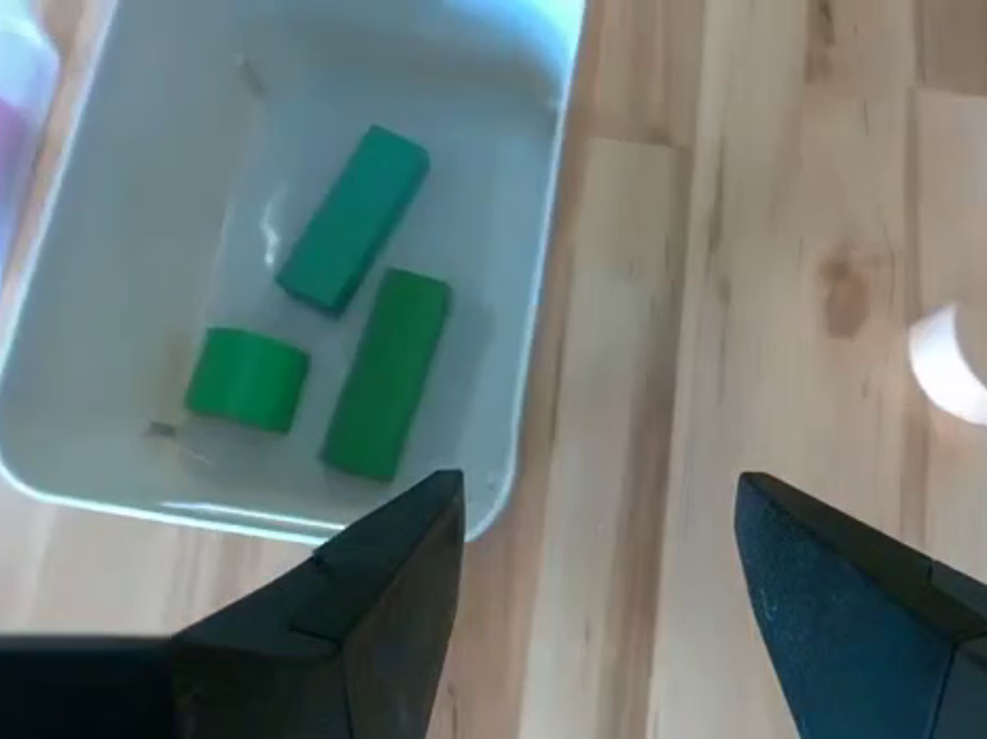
**Question:** What distance lies between the green block located at (359, 214) and the tips of the gripper, in mm? Roughly is fine.
**Answer:** approx. 193 millimeters

